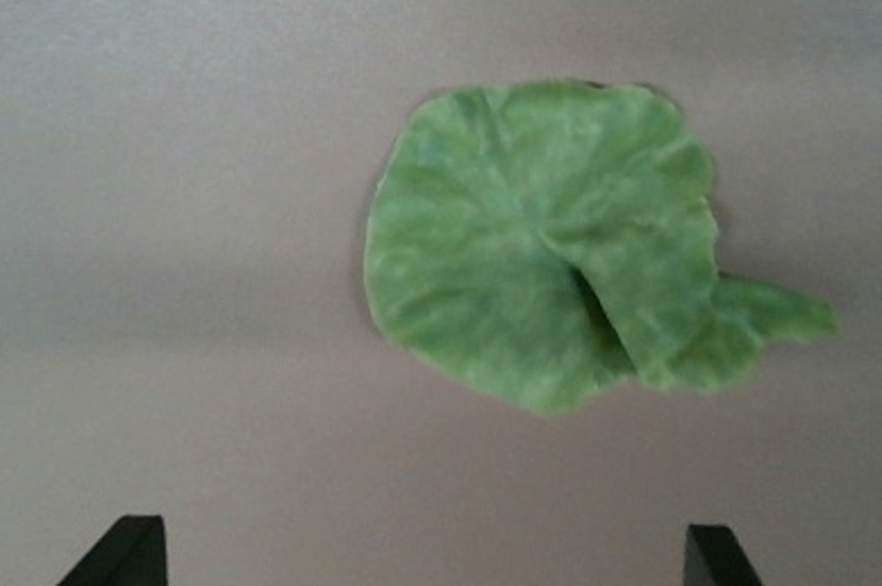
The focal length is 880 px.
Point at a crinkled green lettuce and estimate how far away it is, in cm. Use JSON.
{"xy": [544, 230], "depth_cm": 28.1}
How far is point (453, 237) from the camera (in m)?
0.284
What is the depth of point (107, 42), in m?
0.272
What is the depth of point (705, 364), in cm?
28.1
